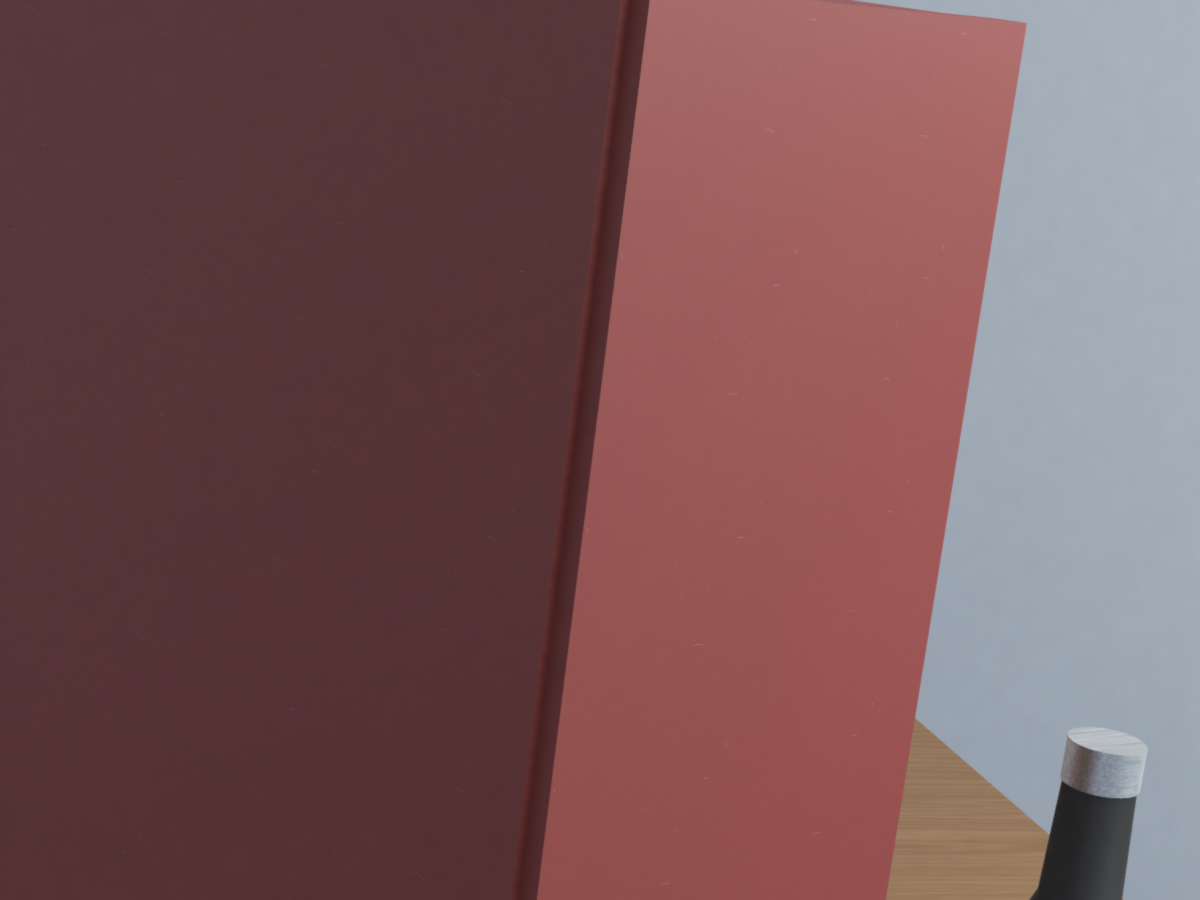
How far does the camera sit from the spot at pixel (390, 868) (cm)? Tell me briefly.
I'd estimate 67.0 centimetres.
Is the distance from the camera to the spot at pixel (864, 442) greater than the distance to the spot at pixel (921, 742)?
no
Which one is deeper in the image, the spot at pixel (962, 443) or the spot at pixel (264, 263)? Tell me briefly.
It would be the spot at pixel (962, 443).
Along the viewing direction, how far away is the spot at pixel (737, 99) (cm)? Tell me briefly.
About 61.7 centimetres from the camera.
